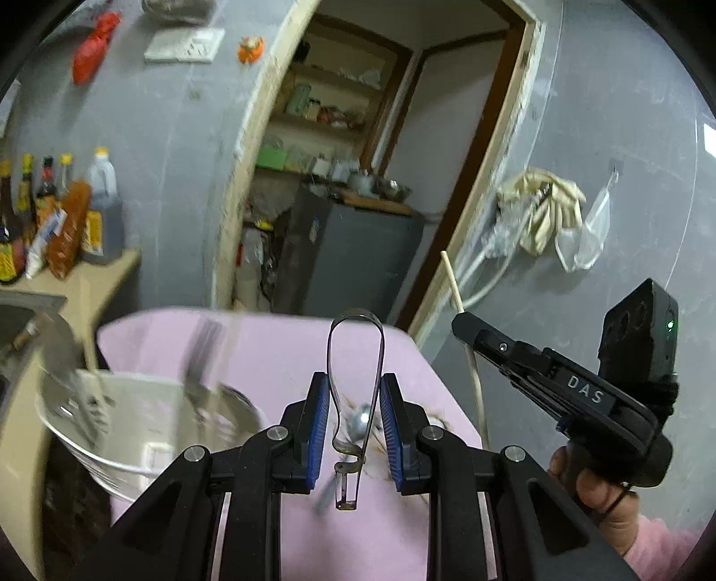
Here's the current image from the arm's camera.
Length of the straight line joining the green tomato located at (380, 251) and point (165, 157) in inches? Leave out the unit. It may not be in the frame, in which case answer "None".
None

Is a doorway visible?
yes

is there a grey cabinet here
yes

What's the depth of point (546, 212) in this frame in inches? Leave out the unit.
24.0

